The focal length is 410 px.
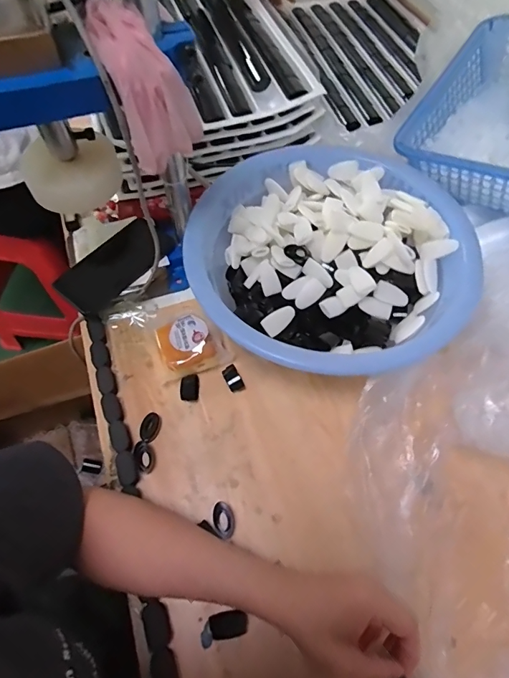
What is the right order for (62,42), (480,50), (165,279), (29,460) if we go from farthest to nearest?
(480,50) → (165,279) → (62,42) → (29,460)

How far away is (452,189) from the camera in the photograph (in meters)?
0.58

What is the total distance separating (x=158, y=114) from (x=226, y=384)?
11.89 inches

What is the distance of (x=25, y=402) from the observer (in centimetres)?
97.8

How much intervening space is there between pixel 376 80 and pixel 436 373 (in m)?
0.65

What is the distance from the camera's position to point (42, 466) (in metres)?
0.35

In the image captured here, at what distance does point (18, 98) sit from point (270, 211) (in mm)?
318

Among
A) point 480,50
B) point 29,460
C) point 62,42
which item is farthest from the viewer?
point 480,50

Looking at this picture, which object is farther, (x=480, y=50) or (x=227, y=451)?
(x=480, y=50)

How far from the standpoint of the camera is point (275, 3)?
92.7cm

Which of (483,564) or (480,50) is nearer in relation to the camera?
(483,564)

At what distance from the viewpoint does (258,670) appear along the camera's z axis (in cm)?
38.4

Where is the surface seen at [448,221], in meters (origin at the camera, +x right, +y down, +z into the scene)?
(0.240, -0.145, 0.510)

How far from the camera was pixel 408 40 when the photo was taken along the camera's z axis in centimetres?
88.0

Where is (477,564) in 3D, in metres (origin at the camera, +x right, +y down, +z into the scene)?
(0.224, 0.227, 0.414)

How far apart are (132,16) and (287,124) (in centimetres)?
35.0

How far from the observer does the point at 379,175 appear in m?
0.55

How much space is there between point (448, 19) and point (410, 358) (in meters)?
0.66

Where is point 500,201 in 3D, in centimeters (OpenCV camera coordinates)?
(32.7, -18.3, 54.8)

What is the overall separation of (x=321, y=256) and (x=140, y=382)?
285 millimetres

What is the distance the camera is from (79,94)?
351mm

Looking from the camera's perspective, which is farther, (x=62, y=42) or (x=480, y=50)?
(x=480, y=50)

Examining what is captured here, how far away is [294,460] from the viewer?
46.6 centimetres
